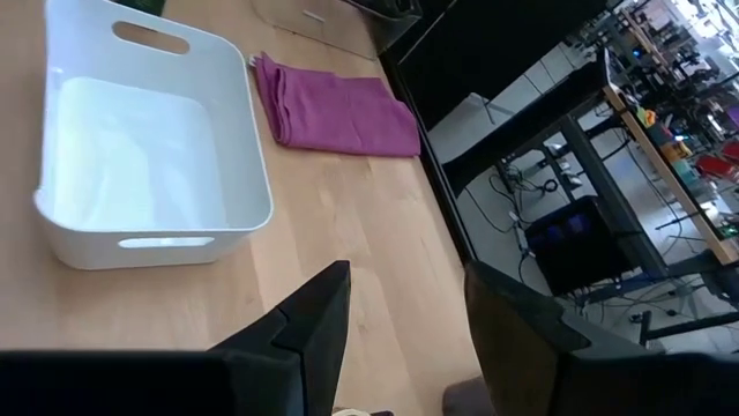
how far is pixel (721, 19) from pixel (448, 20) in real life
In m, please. 2.88 m
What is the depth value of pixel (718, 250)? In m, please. 1.93 m
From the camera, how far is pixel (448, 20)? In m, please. 1.57 m
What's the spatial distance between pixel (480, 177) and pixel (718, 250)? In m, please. 1.30 m
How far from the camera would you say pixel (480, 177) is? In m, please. 2.53 m
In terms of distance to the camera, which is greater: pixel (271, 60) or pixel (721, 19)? pixel (721, 19)
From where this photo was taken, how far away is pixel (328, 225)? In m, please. 0.42 m
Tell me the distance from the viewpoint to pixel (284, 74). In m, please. 0.45 m
